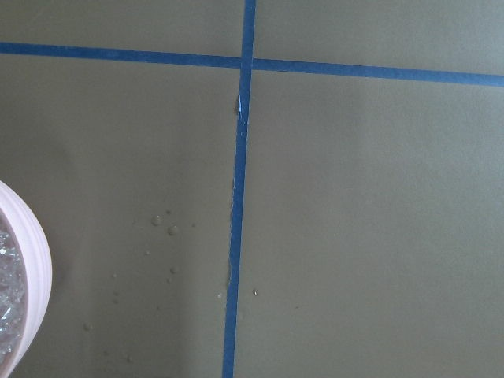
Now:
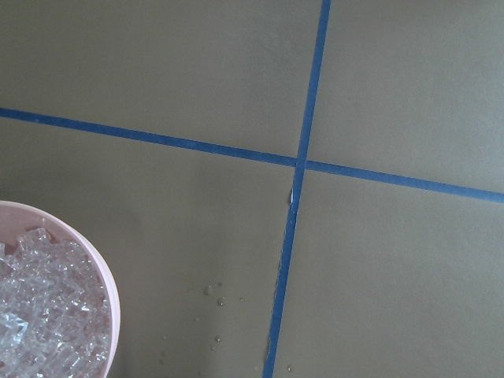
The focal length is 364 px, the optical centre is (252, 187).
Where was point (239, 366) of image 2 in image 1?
[201, 296]
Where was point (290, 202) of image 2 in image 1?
[239, 111]
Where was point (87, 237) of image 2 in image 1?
[9, 177]
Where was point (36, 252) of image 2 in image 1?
out of view
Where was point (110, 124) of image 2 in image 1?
[12, 41]
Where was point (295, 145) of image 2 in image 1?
[238, 42]
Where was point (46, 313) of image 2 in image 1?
out of view
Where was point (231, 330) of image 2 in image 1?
[187, 259]
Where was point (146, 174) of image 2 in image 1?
[65, 96]
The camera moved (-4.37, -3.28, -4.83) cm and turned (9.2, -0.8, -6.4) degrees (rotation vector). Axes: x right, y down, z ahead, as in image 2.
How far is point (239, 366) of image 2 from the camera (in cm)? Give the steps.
Same point in image 1: (201, 296)
Lens distortion: small
Without the rotation = (201, 296) rotated by (-9.2, 0.8, 6.4) degrees = (187, 356)
Disparity in x = 187 - 239 = -52 px
Pixels from centre = 187 - 252 = -65 px
Depth = (focal length * move right - pixels from centre * move ahead) / disparity = (364 * (-4.37) - (-65) * (-4.83)) / (-52) = (-1590.68 - 313.95) / (-52) = -1904.63 / (-52) = 36.6 cm
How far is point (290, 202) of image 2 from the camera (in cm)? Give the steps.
Same point in image 1: (239, 111)
Lens distortion: small
Without the rotation = (239, 111) rotated by (-9.2, 0.8, 6.4) degrees = (249, 170)
Disparity in x = 249 - 290 = -41 px
Pixels from centre = 249 - 252 = -3 px
Depth = (focal length * move right - pixels from centre * move ahead) / disparity = (364 * (-4.37) - (-3) * (-4.83)) / (-41) = (-1590.68 - 14.49) / (-41) = -1605.17 / (-41) = 39.2 cm
